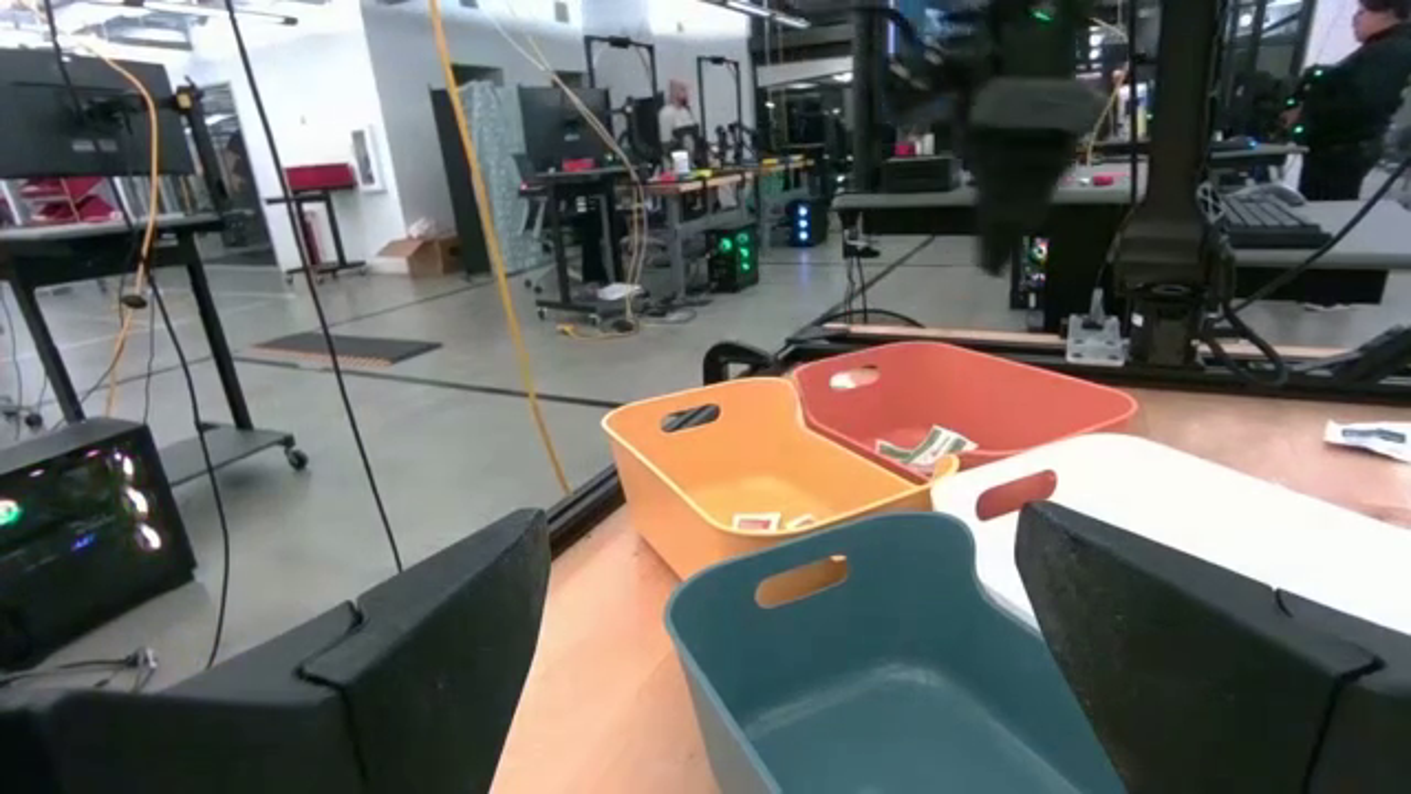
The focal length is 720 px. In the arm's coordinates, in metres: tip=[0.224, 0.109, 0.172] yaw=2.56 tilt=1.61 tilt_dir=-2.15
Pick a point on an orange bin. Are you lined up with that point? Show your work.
Orange bin: at (728, 466)
Going straight down, the gripper lands: below the picture
Error right in the picture ≈ -0.011 m
Error up in the picture ≈ 0.399 m
Picture right, in the arm's axes = (cos(yaw), sin(yaw)) = (cos(2.56), sin(2.56)) = (-0.836, 0.549)
Picture up, in the arm's axes = (-sin(yaw), cos(yaw)) = (-0.549, -0.836)
Move = error right × picture right + error up × picture up = -0.011 × (-0.836, 0.549) + 0.399 × (-0.549, -0.836) = (-0.210, -0.340) m
Goal = tip + move = (0.224, 0.109) + (-0.210, -0.340) = (0.014, -0.231) m
Distance to move = √((-0.210)² + (-0.340)²) = 0.400 m
Lined up (within 0.02 m)? 0.400 ≥ 0.02, so no
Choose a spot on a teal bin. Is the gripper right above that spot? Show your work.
Teal bin: at (878, 687)
Going straight down, the gripper lands: below the picture
Error right in the picture ≈ 0.055 m
Error up in the picture ≈ 0.182 m
Picture right, in the arm's axes = (cos(yaw), sin(yaw)) = (cos(2.56), sin(2.56)) = (-0.836, 0.549)
Picture up, in the arm's axes = (-sin(yaw), cos(yaw)) = (-0.549, -0.836)
Move = error right × picture right + error up × picture up = 0.055 × (-0.836, 0.549) + 0.182 × (-0.549, -0.836) = (-0.146, -0.122) m
Goal = tip + move = (0.224, 0.109) + (-0.146, -0.122) = (0.078, -0.013) m
Distance to move = √((-0.146)² + (-0.122)²) = 0.190 m
Lined up (within 0.02 m)? 0.190 ≥ 0.02, so no
